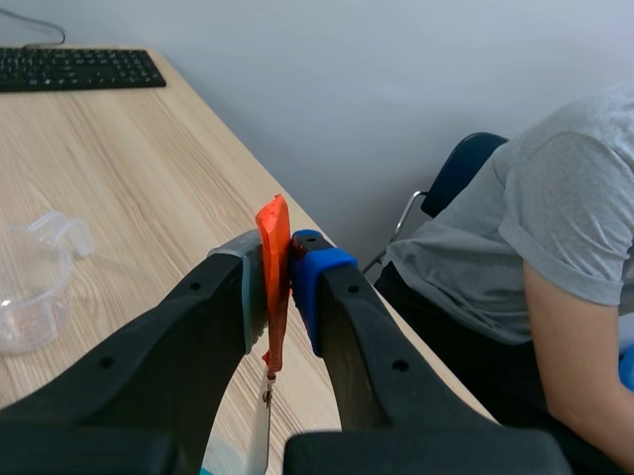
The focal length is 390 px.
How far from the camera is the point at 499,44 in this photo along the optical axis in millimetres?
771

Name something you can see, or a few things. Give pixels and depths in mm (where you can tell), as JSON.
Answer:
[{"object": "black keyboard", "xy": [79, 69], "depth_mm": 658}, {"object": "grey shirt", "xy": [556, 227], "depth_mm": 490}, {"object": "empty clear measuring cup", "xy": [29, 288]}, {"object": "sheet", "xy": [260, 441]}, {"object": "orange tag", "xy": [274, 223], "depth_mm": 109}]

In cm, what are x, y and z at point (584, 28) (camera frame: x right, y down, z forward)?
(50.9, -40.3, 74.3)

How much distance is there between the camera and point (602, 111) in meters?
0.487

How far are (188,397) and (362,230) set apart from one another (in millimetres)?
1061

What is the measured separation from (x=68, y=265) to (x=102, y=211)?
0.171m

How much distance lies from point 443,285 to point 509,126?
431 mm

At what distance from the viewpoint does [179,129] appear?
655 millimetres

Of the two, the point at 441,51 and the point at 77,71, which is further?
the point at 441,51

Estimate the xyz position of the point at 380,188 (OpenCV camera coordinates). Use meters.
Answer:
(0.154, -0.124, 1.028)

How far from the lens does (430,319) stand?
770mm

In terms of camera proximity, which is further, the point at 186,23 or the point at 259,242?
the point at 186,23

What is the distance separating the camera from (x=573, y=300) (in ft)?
1.568

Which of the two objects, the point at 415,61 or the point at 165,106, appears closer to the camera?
the point at 165,106

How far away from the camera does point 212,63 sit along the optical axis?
82.7 cm

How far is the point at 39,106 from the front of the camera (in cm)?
58.8

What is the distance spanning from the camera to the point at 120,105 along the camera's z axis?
2.132 ft

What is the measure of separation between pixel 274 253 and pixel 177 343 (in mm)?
42
